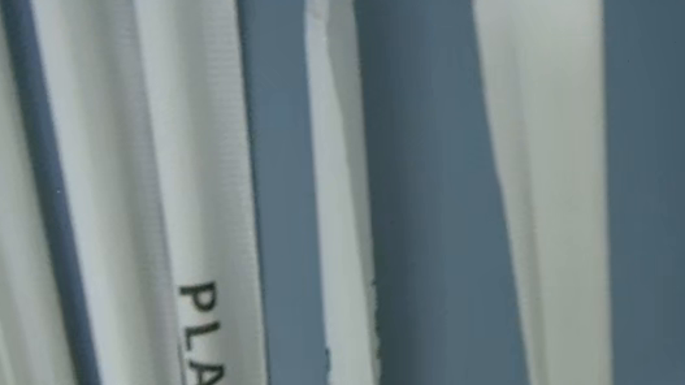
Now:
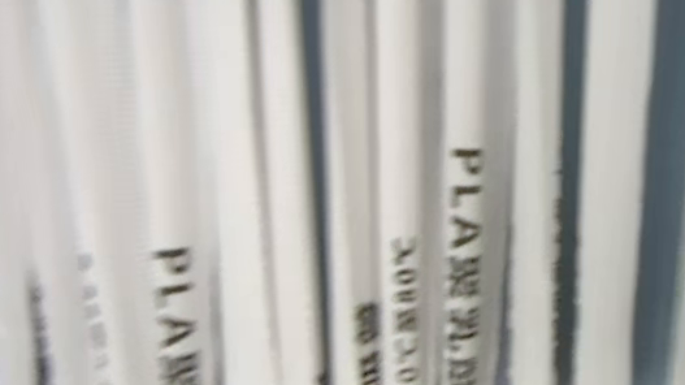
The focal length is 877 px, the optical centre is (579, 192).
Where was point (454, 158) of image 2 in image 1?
[181, 295]
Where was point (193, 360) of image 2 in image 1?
out of view
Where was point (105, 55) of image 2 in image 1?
out of view
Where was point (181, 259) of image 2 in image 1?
out of view
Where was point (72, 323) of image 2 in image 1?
out of view
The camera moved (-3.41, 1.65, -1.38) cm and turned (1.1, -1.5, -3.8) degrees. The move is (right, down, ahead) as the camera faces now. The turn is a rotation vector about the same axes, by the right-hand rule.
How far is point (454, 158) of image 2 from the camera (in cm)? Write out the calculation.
In image 1: (181, 295)
Lens distortion: small
Corrected for the turn = (181, 295) rotated by (-1.1, 1.5, 3.8) degrees = (201, 285)
Parallax in x = 201 - 454 = -253 px
Pixels from centre = 201 - 579 = -378 px
Depth = (focal length * move right - pixels from centre * move ahead) / parallax = (877 * (-3.41) - (-378) * (-1.38)) / (-253) = (-2990.57 - 521.64) / (-253) = -3512.21 / (-253) = 13.9 cm
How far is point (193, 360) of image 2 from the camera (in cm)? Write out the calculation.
In image 1: out of view, so can't triangulate
Depth by eye ≈ 13.8 cm
